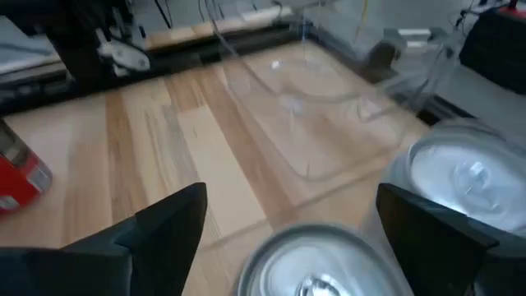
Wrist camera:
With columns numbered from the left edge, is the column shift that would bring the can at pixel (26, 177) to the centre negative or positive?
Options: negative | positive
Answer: positive
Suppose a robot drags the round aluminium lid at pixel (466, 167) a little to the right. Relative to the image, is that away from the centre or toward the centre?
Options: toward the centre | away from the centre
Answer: away from the centre
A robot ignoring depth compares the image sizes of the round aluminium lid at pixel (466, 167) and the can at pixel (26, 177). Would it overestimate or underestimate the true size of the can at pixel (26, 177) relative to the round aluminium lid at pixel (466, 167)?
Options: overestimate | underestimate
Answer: underestimate
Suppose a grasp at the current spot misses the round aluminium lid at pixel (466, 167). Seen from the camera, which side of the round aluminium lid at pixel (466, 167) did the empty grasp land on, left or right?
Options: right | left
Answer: left
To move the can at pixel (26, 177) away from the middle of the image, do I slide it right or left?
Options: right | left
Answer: left
